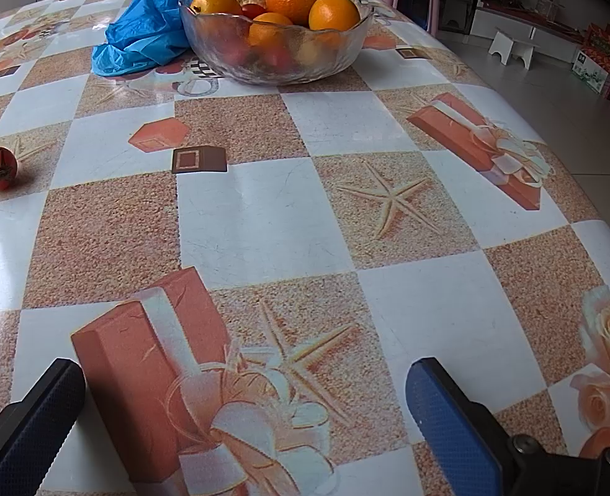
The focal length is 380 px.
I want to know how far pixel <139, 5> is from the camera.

231 millimetres

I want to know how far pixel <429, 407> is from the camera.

97 millimetres

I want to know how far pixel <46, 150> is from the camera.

170 millimetres

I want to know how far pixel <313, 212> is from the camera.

159 millimetres

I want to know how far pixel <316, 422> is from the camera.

106 millimetres

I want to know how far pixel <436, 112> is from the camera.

221 millimetres

